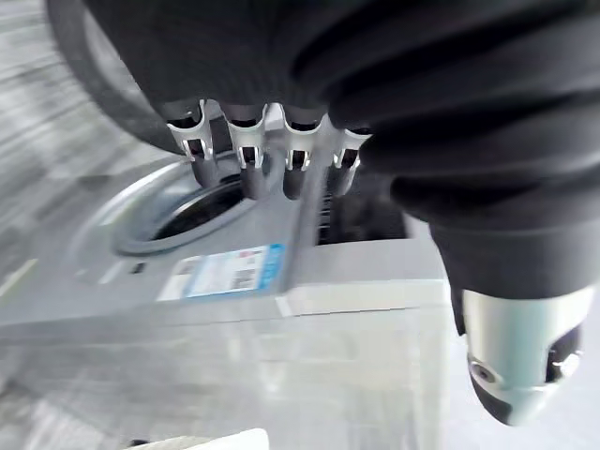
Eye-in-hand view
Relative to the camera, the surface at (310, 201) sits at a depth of 313 mm.
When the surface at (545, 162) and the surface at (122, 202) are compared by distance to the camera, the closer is the surface at (545, 162).
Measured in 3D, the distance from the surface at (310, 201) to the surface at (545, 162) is 265 mm.
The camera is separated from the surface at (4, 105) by 556 mm.
